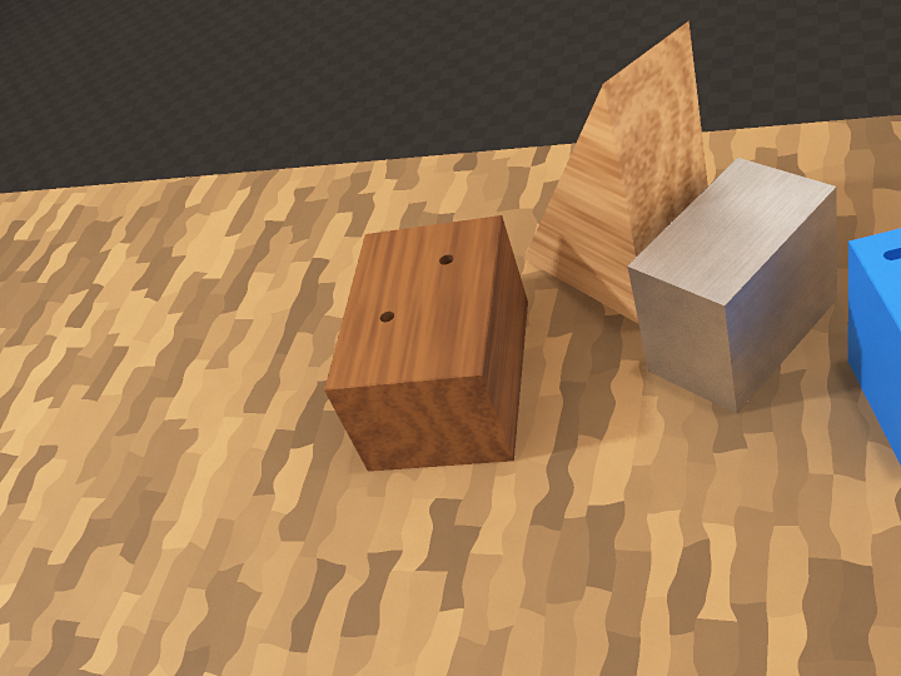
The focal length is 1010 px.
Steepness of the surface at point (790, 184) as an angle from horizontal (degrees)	0
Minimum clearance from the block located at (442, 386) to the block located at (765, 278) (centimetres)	5.0
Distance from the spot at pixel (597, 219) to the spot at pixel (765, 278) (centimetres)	7.0
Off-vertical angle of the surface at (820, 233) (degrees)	0
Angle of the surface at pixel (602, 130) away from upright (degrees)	0
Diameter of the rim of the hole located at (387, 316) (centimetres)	0.6
